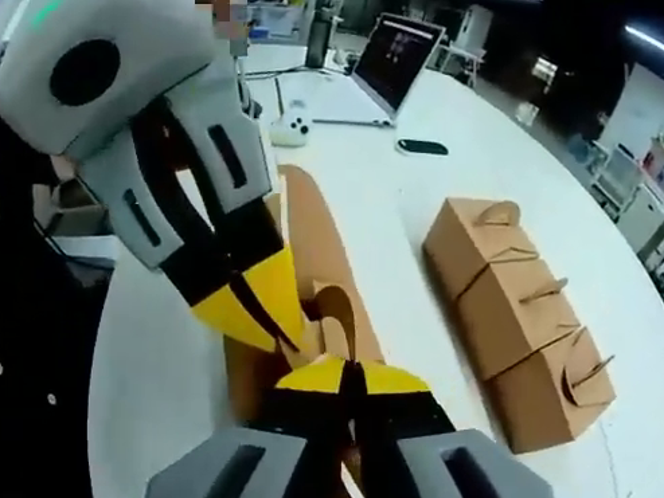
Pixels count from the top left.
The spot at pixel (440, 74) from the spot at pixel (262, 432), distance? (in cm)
Around 173.5 centimeters.
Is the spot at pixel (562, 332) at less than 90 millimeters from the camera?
No
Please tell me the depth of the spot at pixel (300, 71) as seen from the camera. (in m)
0.783 meters or so.
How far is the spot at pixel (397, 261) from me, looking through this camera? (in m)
Looks like 0.335 meters.
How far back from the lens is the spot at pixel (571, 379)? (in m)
That's 0.157 meters.
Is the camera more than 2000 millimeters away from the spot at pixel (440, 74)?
No
